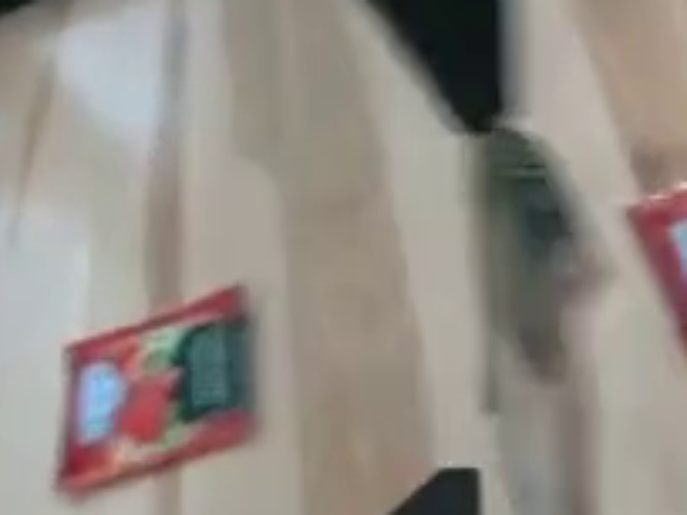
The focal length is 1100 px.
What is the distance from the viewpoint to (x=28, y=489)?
1.337 feet

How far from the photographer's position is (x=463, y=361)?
35.7 centimetres

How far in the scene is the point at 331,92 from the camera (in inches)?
18.80

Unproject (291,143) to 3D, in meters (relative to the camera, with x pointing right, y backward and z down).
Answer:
(-0.019, -0.467, -0.047)

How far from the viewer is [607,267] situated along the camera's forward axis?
0.354 m

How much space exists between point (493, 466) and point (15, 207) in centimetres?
28.8

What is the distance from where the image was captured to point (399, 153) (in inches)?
17.13

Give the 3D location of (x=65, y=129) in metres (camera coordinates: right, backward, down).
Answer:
(-0.128, -0.549, -0.059)

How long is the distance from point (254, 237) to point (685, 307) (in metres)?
0.180

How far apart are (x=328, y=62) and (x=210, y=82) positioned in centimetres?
6.1

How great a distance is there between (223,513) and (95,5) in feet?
1.124

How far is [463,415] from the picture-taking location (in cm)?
34.3

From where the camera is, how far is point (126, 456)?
392mm

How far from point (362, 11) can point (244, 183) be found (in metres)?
0.103

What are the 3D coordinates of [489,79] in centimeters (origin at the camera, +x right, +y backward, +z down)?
(2.2, -15.8, -2.6)

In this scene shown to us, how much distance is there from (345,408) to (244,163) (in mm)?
144

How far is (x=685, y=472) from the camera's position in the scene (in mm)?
297

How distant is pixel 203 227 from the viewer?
45.8cm
